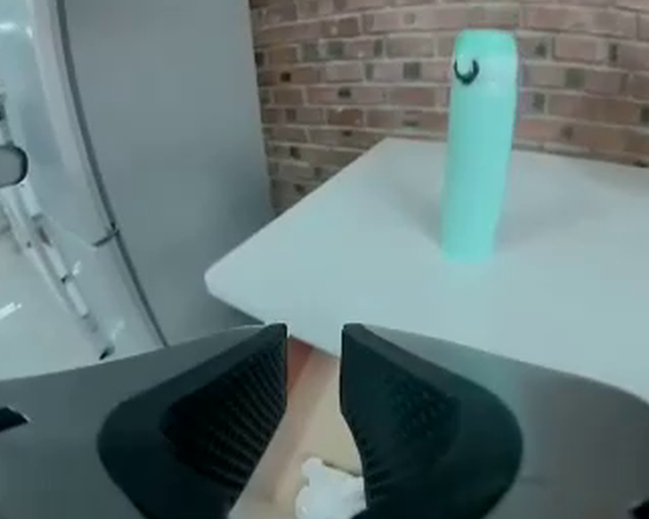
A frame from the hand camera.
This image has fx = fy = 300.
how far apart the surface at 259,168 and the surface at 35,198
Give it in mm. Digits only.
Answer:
672
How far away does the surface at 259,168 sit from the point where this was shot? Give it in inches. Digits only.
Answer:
33.5
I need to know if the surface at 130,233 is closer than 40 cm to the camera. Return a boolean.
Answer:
false
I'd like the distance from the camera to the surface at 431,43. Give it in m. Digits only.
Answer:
0.539
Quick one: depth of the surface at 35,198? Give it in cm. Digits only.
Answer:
66.9
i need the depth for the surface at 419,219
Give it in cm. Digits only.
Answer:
40.1
